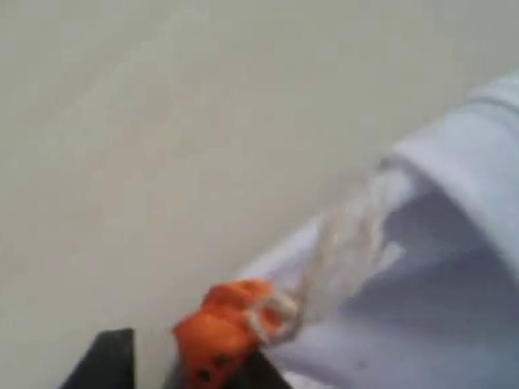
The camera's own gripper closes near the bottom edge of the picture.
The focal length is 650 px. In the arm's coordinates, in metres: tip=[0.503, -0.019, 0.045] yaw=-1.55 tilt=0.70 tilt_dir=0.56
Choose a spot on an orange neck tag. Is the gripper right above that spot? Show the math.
Orange neck tag: pixel (222, 327)
Spot straight below the gripper: (272, 370)
Offset right in the image ~ 0.015 m (measured in the arm's xy plane; from this camera angle, the point appears left of the landing spot)
Offset up in the image ~ 0.008 m
Image right, in the arm's axes = (cos(yaw), sin(yaw)) = (cos(-1.55), sin(-1.55)) = (0.021, -1.000)
Image up, in the arm's axes = (-sin(yaw), cos(yaw)) = (1.000, 0.021)
Move = offset right * image right + offset up * image up = 0.015 * (0.021, -1.000) + 0.008 * (1.000, 0.021) = (0.008, -0.015) m
Goal = tip + move = (0.503, -0.019) + (0.008, -0.015) = (0.511, -0.034) m
Length of the move = sqrt(0.008**2 + (-0.015)**2) = 0.017 m
Lined up (within 0.02 m)? 0.017 < 0.02, so yes
